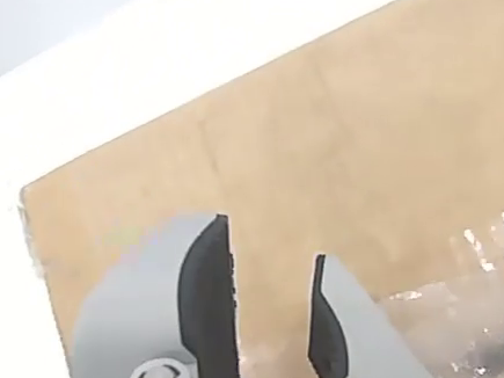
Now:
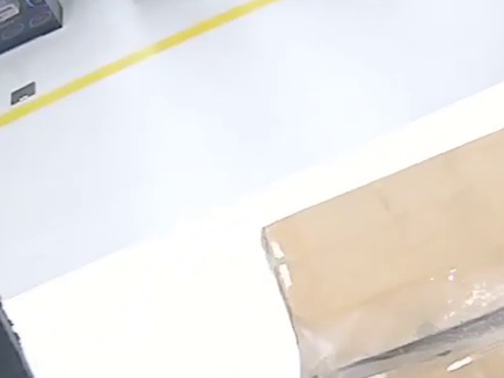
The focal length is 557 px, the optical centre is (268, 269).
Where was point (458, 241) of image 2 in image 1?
[321, 235]
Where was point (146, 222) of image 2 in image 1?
[8, 26]
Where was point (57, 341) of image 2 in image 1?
out of view
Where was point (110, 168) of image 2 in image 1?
out of view
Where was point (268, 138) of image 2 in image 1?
out of view
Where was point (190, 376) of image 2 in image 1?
[27, 313]
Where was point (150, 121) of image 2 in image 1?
out of view
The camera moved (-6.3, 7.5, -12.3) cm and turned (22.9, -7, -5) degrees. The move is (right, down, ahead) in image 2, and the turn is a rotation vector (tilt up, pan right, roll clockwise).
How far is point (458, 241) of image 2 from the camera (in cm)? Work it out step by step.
In image 1: (321, 235)
Lens distortion: small
Without the rotation = (321, 235) rotated by (-22.9, 7, 5) degrees = (390, 475)
Disparity in y = 475 - 241 = 234 px
Pixels from centre = 475 - 269 = 206 px
Depth = (focal length * move down - pixels from centre * move ahead) / disparity = (557 * 7.5 - 206 * (-12.3)) / 234 = (4177.5 - (-2533.8)) / 234 = 6711.3 / 234 = 28.7 cm
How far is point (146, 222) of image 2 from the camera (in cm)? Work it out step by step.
In image 1: (8, 26)
Lens distortion: too large to triangulate
Depth by eye: about 158.4 cm
